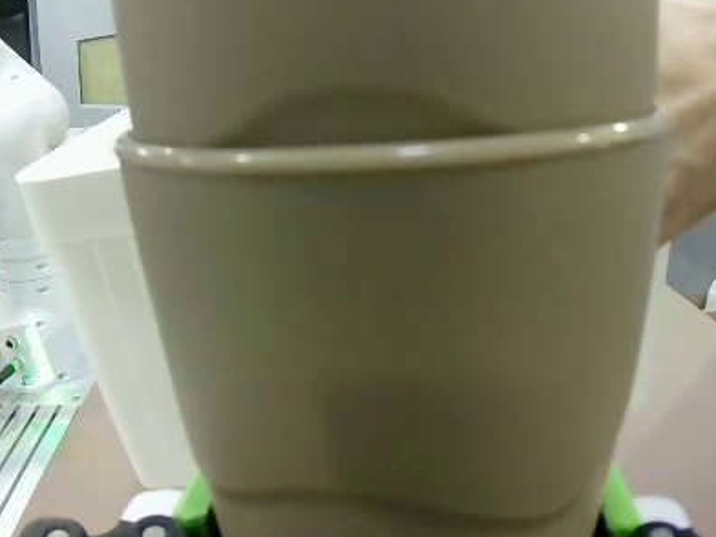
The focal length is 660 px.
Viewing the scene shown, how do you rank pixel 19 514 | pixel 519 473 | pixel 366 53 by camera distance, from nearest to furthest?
pixel 366 53
pixel 519 473
pixel 19 514

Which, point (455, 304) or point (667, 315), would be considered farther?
point (667, 315)

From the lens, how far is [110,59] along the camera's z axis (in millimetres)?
3039

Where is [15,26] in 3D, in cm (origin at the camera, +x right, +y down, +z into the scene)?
(-269.6, -185.8, 440.2)

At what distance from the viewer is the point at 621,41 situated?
0.068 metres

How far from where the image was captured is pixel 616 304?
3.16 inches

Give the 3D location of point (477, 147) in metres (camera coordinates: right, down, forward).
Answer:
(0.012, -0.012, 0.065)

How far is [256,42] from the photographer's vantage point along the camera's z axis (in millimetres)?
65

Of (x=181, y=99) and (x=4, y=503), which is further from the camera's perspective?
(x=4, y=503)

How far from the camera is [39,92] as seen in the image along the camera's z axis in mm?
745

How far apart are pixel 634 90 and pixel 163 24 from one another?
0.056 metres

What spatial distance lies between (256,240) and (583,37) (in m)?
0.042

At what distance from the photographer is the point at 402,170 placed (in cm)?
6.5

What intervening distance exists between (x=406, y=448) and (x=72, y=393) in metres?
0.813

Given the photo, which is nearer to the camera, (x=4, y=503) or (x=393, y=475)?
(x=393, y=475)

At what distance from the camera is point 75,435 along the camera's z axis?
1.561 ft

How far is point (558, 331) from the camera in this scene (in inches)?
3.00

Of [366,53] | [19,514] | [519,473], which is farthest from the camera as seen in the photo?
[19,514]

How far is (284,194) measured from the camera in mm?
68

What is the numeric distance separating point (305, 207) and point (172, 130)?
0.020m

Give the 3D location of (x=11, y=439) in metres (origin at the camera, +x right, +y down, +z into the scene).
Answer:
(-0.414, 0.210, 0.695)

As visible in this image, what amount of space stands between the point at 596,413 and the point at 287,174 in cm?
5.5

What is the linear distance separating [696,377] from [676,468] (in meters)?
0.138
